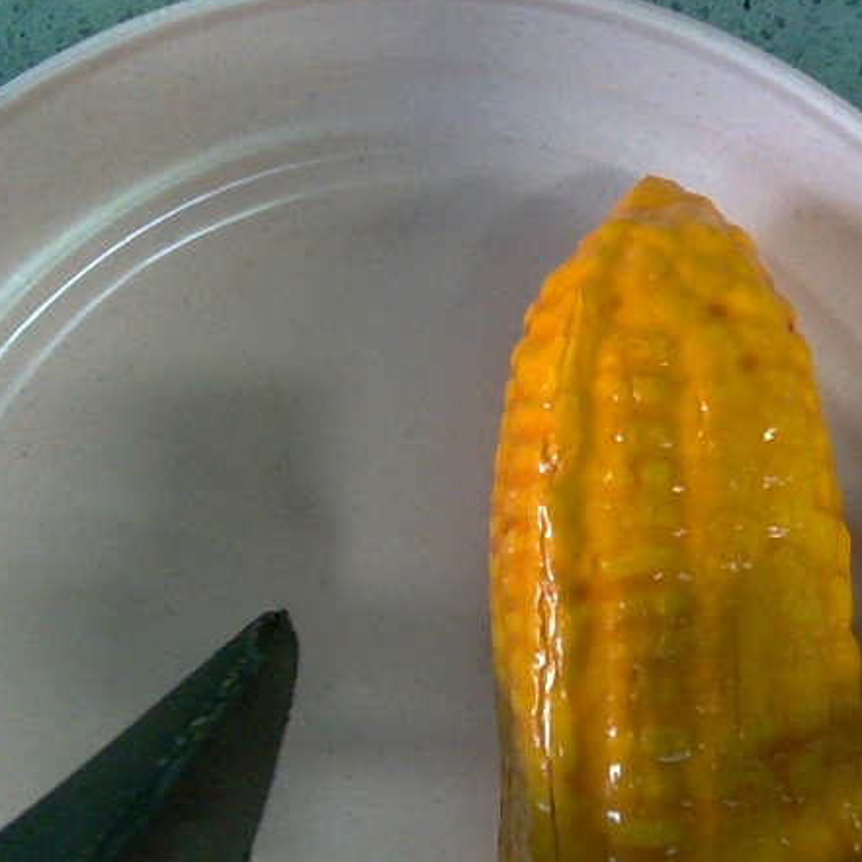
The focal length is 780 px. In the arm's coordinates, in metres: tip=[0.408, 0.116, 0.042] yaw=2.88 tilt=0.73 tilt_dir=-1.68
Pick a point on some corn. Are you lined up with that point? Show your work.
Corn: at (675, 561)
Where the gripper would land if lowered vertically: (569, 627)
Offset right in the image ≈ 0.012 m
Offset up in the image ≈ 0.007 m
Image right, in the arm's axes = (cos(yaw), sin(yaw)) = (cos(2.88), sin(2.88)) = (-0.966, 0.259)
Image up, in the arm's axes = (-sin(yaw), cos(yaw)) = (-0.259, -0.966)
Move = offset right · image right + offset up · image up = 0.012 · (-0.966, 0.259) + 0.007 · (-0.259, -0.966) = (-0.013, -0.004) m
Target = tip + move = (0.408, 0.116) + (-0.013, -0.004) = (0.395, 0.112) m
Length of the move = √((-0.013)² + (-0.004)²) = 0.014 m
Lined up (within 0.02 m)? 0.014 < 0.02, so yes
